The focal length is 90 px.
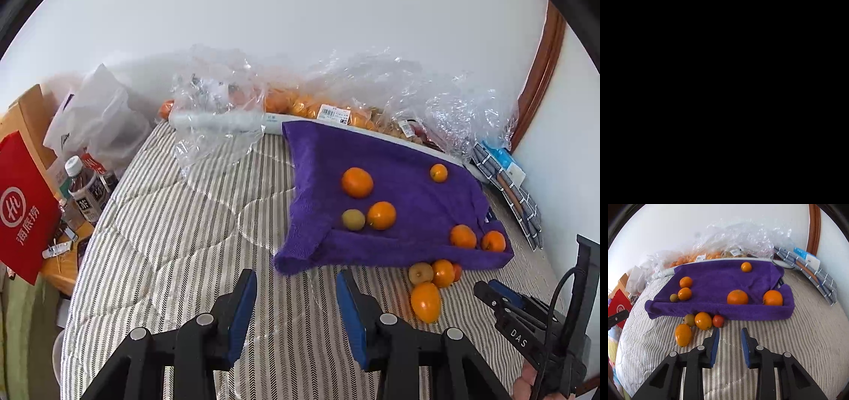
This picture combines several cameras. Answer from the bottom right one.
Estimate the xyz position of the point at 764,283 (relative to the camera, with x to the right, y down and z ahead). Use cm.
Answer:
(9.1, -6.0, 22.9)

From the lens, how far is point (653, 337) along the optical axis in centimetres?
15.6

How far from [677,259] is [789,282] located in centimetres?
50.2

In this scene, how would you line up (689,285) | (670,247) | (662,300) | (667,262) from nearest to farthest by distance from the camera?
1. (662,300)
2. (689,285)
3. (667,262)
4. (670,247)

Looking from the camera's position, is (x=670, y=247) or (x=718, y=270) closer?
(x=718, y=270)

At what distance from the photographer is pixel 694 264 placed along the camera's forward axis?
0.988 ft

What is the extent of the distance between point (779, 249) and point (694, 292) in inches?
13.93

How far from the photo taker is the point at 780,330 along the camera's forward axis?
15.3cm

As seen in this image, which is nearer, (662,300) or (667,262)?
(662,300)

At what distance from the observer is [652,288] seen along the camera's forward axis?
304 mm

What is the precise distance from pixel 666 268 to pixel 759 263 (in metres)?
0.389

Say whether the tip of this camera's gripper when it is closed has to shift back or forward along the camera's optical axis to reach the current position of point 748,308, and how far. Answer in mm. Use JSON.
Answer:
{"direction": "forward", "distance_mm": 20}

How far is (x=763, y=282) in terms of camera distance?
9.28 inches

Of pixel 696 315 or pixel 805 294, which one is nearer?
pixel 696 315

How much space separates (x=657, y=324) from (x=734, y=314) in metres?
0.199

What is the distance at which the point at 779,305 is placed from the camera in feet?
0.473

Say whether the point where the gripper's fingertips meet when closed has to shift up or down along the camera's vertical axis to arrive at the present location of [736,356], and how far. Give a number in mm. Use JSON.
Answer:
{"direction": "down", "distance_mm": 42}

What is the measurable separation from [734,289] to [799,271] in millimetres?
317

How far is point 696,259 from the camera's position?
368 mm

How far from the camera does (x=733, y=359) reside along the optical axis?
0.129 meters

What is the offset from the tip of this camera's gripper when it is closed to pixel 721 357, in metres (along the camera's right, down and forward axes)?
(-0.014, 0.045, 0.003)

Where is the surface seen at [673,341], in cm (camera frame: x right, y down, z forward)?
(-11.3, 7.0, 15.3)

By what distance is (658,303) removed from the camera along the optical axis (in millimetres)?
174

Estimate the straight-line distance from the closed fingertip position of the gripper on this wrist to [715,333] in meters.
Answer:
0.032

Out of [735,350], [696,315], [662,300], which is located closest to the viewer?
[735,350]

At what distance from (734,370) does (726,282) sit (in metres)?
0.214

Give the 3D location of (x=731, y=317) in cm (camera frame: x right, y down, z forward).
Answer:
(0.3, 1.9, 16.8)
